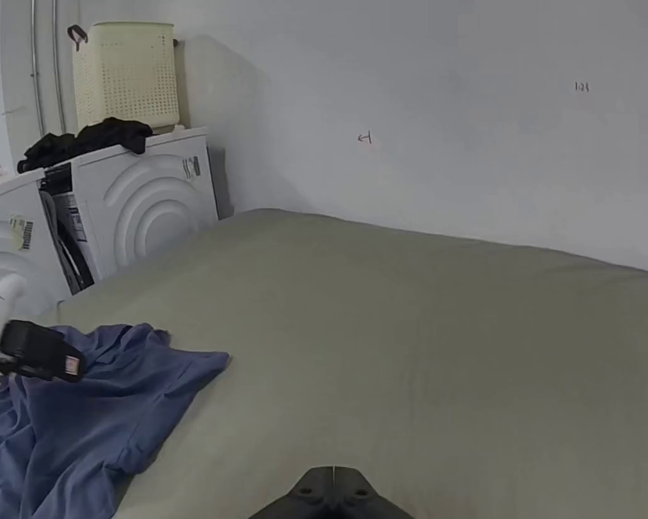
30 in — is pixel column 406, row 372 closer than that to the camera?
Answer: yes
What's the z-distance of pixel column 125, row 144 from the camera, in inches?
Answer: 38.5 in
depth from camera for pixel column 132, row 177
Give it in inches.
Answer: 40.3 in
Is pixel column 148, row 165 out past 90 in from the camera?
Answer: no
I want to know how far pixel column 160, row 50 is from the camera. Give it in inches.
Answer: 47.9 in
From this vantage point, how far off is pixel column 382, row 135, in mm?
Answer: 1077 mm
